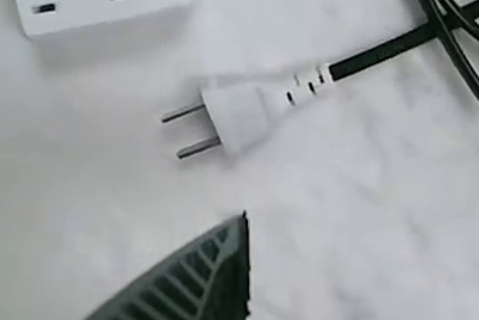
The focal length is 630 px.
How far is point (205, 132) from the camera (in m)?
0.21
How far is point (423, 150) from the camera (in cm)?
20.0
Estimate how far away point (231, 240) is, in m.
0.12
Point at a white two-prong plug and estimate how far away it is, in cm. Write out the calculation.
Pixel: (245, 108)
Edges: (235, 80), (267, 137)
Span in pixels = √((267 - 235)² + (137 - 80)²) = 65 px
True span ≈ 2.0 cm
Distance = focal length · true span / span in pixels = 630 · 2.0 / 65 = 19.4 cm
